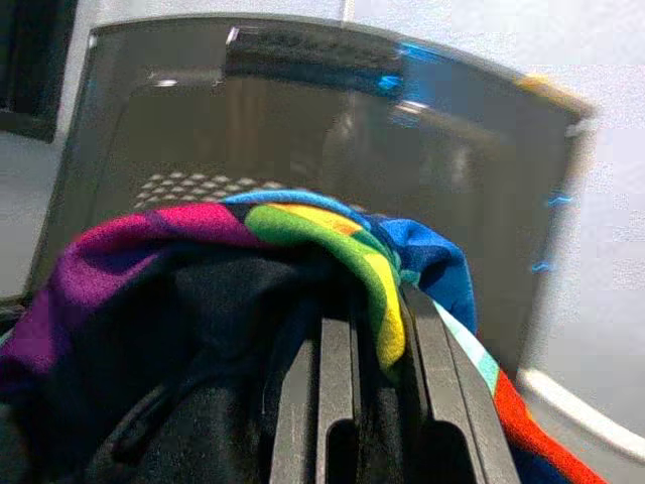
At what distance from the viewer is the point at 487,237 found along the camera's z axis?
1.037 ft

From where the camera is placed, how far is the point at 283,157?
1.161ft

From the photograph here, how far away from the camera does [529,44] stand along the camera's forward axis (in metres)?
0.47

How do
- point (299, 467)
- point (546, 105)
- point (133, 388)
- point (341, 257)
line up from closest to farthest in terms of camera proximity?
point (299, 467) < point (341, 257) < point (133, 388) < point (546, 105)

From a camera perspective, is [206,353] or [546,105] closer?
[206,353]

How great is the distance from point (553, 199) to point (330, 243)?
28.1cm

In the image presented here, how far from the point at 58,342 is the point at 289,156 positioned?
0.889ft

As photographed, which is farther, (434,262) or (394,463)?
(434,262)

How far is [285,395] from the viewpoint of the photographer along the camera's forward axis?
0.07 meters

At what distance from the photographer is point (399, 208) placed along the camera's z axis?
33.2 centimetres

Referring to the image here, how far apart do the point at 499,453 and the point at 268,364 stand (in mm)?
44

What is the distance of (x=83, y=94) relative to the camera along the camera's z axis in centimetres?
40.7

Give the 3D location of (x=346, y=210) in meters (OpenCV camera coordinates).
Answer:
(0.006, -0.007, 0.101)

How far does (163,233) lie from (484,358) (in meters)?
0.07

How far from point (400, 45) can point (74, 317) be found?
0.31 metres

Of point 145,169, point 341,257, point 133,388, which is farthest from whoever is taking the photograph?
point 145,169

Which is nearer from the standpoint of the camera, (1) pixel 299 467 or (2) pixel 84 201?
(1) pixel 299 467

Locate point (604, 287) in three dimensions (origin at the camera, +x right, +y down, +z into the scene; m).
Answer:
(0.307, 0.055, 0.443)

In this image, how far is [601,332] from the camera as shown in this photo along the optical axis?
0.44 m

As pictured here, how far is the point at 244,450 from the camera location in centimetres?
7.1

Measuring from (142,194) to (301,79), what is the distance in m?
0.18

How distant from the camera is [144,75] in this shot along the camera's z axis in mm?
385

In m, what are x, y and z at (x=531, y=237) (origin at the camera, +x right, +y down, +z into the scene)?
(0.158, 0.000, 0.307)
